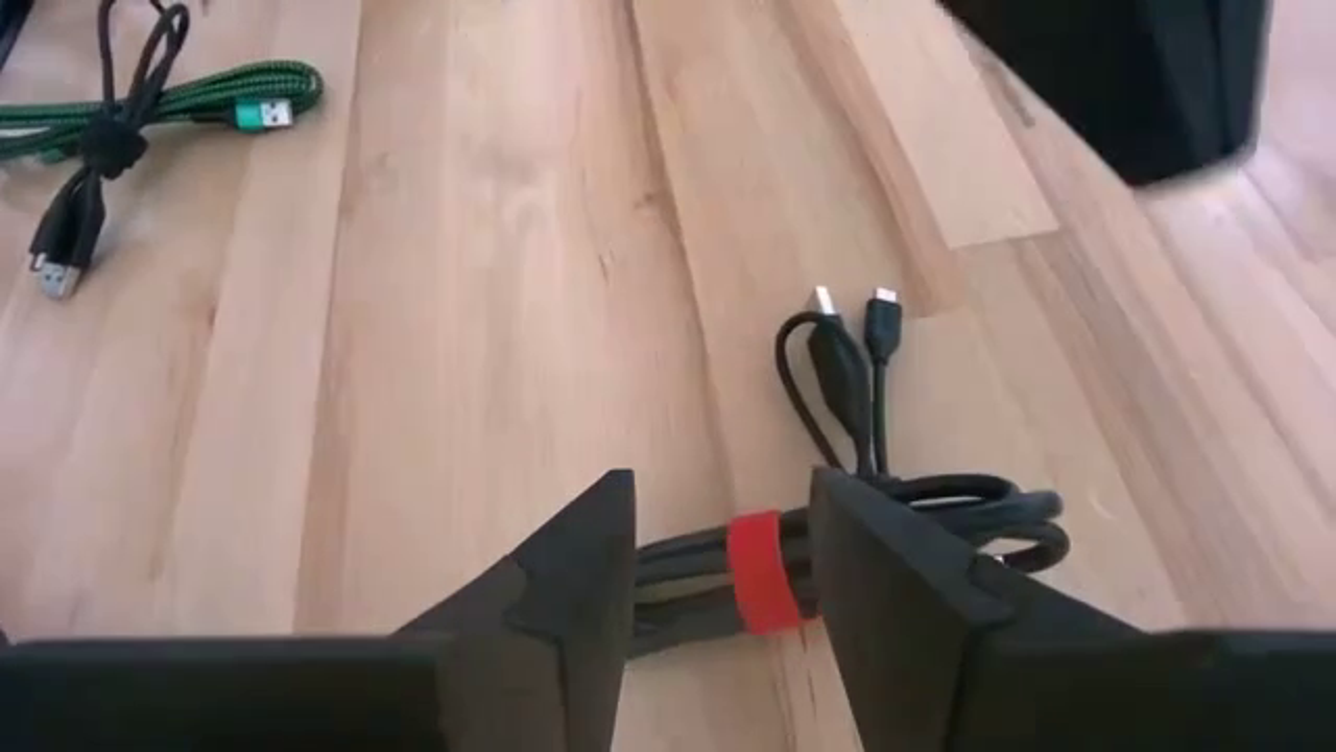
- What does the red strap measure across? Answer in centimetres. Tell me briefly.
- About 1.3 centimeters across.
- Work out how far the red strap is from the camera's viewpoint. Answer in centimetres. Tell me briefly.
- Around 16.4 centimeters.
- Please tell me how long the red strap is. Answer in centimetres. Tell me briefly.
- Around 3.0 centimeters long.
